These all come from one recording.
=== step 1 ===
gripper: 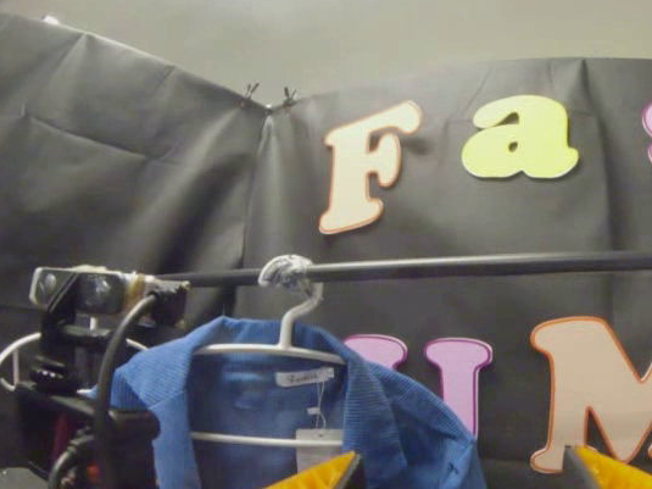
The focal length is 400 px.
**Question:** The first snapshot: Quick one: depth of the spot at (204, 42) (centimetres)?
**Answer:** about 112.8 centimeters

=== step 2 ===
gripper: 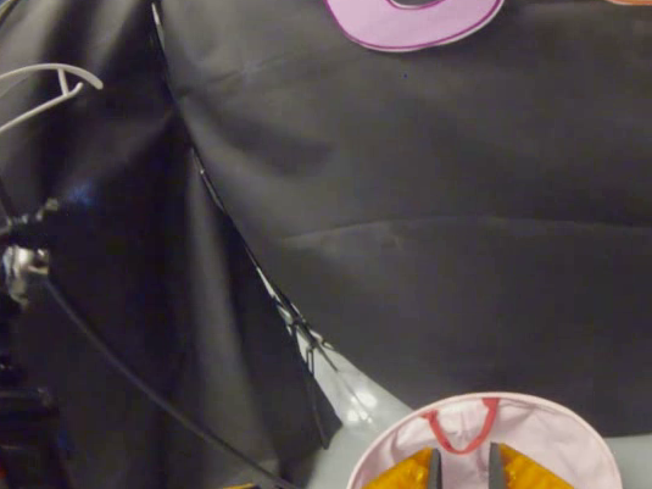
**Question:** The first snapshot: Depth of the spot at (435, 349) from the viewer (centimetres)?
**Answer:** about 67.4 centimeters

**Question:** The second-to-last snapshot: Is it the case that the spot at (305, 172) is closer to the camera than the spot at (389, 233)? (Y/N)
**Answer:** N

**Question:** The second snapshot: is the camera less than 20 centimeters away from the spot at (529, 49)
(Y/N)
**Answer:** N

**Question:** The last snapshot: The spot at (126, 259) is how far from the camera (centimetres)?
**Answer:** about 63.4 centimeters

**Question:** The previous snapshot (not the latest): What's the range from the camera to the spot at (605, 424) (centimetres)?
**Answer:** about 44.3 centimeters

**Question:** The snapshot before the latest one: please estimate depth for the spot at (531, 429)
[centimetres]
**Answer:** about 51.9 centimeters

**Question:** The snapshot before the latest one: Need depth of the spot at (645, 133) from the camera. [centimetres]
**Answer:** about 58.9 centimeters

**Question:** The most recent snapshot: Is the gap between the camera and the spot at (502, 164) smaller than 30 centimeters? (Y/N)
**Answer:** N

